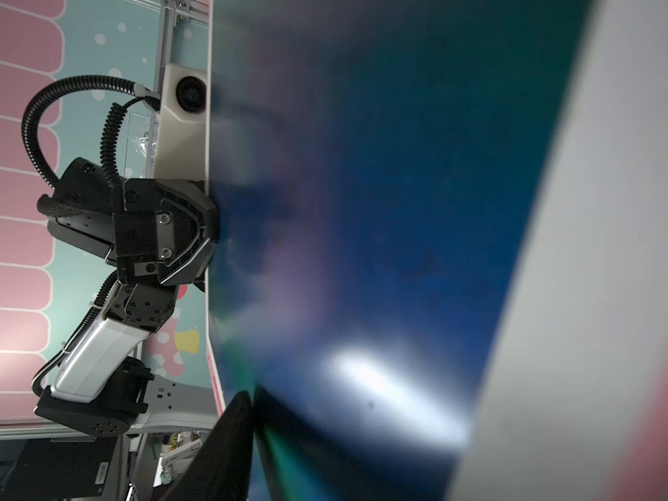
Input: Are the camera and the spot at [81, 26] separated by more than 100 cm?
Output: No.
Input: Are the camera and the spot at [307, 424] separated by more than 5.2 cm?
Output: Yes.
Input: Are the camera and the spot at [177, 152] separated by more than 10 cm?
Output: Yes.
Input: Are the camera and the spot at [57, 227] separated by more than 40 cm?
Output: No.
Input: Are the camera and the spot at [140, 310] separated by more than 10 cm?
Output: Yes.
Input: Are the camera and the spot at [392, 87] separated by more than 1.8 cm?
Output: Yes.
